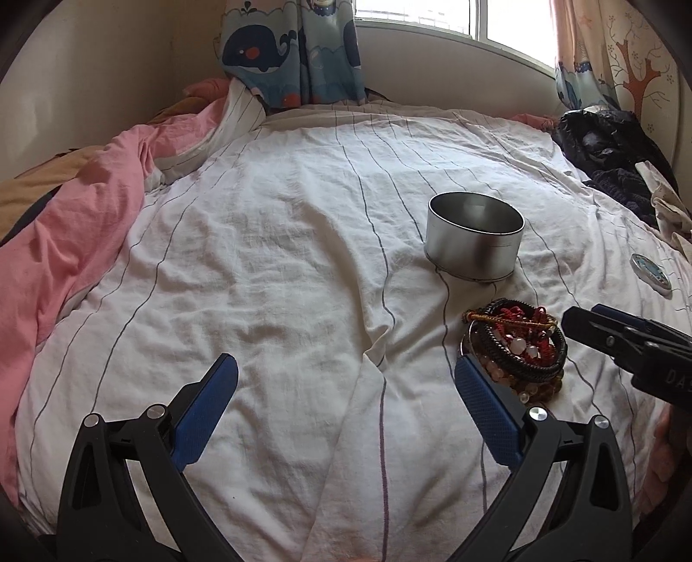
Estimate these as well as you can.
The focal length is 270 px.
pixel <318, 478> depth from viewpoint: 10cm
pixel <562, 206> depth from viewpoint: 33cm
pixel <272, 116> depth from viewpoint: 74cm
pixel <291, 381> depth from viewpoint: 14cm
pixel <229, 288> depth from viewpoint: 20cm
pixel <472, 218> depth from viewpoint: 27cm
